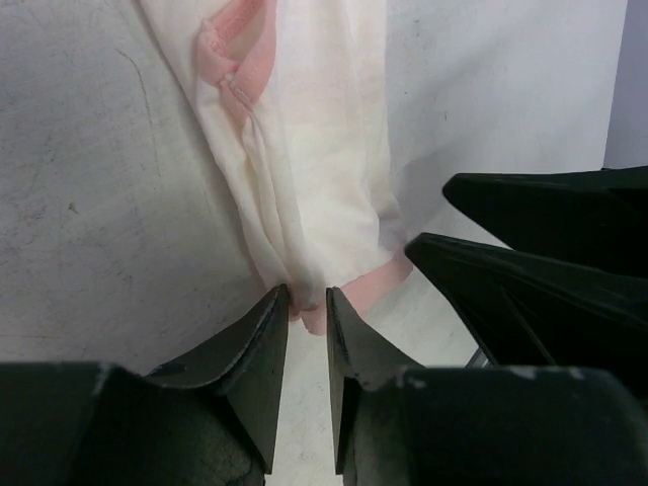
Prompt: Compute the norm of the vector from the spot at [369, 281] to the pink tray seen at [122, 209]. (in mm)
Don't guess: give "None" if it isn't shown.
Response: None

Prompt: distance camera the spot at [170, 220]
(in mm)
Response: Around 125 millimetres.

